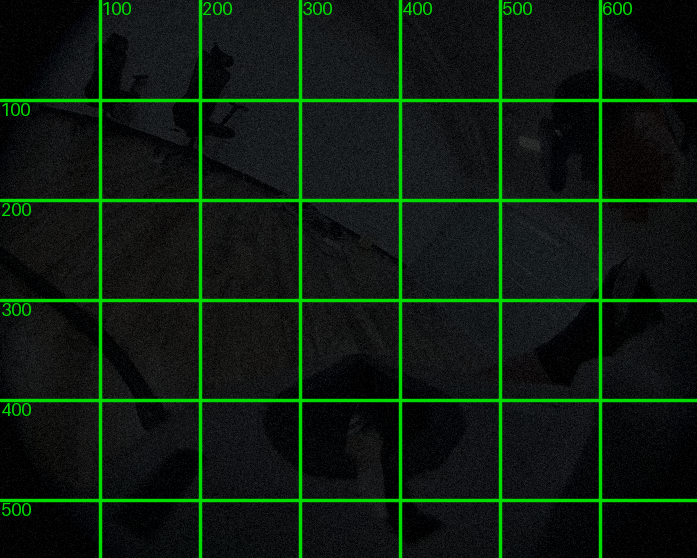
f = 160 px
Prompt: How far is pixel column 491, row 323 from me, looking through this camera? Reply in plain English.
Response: Maybe 2.12m.

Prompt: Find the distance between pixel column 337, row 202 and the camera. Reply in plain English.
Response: Depth: 2.30m.

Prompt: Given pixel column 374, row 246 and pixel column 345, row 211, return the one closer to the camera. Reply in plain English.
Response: Pixel column 345, row 211 is the nearer one.

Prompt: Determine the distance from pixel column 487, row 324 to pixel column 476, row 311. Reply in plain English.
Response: The distance is about 0.27m.

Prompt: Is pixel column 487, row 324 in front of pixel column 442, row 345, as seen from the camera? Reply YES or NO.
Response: NO

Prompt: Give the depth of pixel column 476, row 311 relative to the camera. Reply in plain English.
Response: Roughly 2.34m from the viewpoint.

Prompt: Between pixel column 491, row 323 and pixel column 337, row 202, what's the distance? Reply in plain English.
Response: They're about 3.05m apart.

